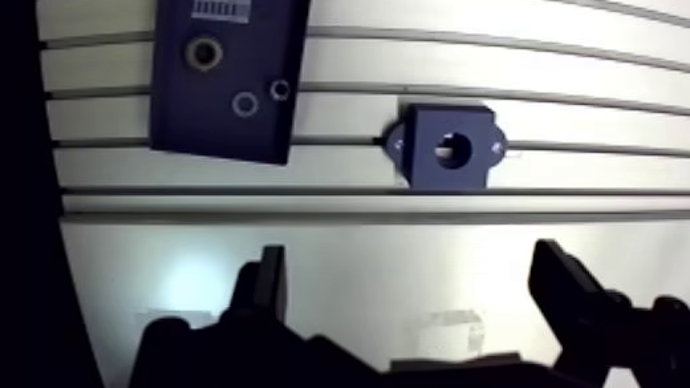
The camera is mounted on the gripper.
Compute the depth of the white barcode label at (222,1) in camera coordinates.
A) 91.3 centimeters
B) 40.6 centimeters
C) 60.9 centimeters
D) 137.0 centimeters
B
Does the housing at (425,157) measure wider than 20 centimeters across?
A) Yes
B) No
B
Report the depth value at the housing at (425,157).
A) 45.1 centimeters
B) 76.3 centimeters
A
